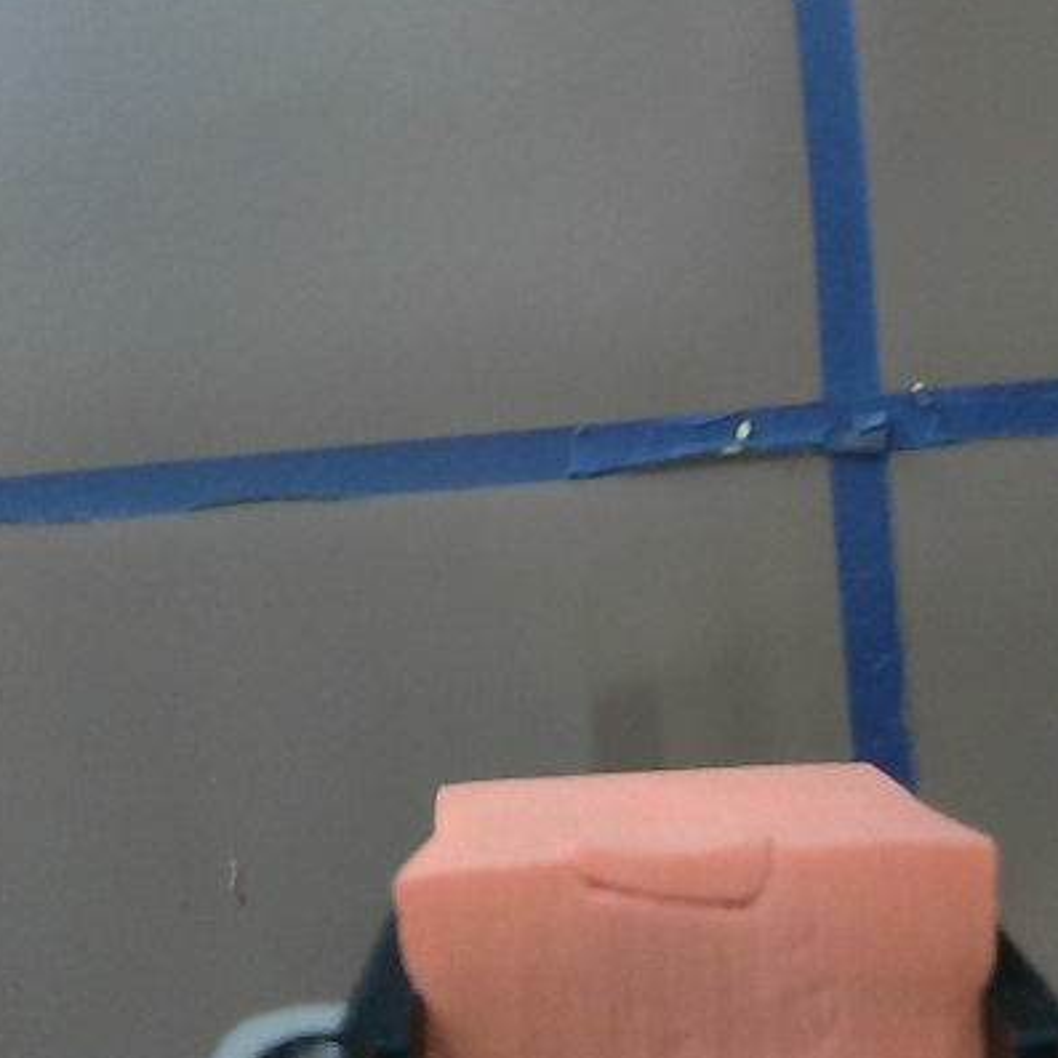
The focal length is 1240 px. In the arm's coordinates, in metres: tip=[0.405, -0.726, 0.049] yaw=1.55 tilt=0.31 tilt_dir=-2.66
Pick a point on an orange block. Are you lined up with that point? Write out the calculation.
Orange block: at (704, 944)
Spot straight below the gripper: (676, 929)
Offset right in the image ≈ 0.006 m
Offset up in the image ≈ 0.005 m
Image right, in the arm's axes = (cos(yaw), sin(yaw)) = (cos(1.55), sin(1.55)) = (0.021, 1.000)
Image up, in the arm's axes = (-sin(yaw), cos(yaw)) = (-1.000, 0.021)
Move = offset right · image right + offset up · image up = 0.006 · (0.021, 1.000) + 0.005 · (-1.000, 0.021) = (-0.005, 0.006) m
Target = tip + move = (0.405, -0.726) + (-0.005, 0.006) = (0.400, -0.720) m
Distance to move = √((-0.005)² + 0.006²) = 0.008 m
Lined up (within 0.02 m)? 0.008 < 0.02, so yes
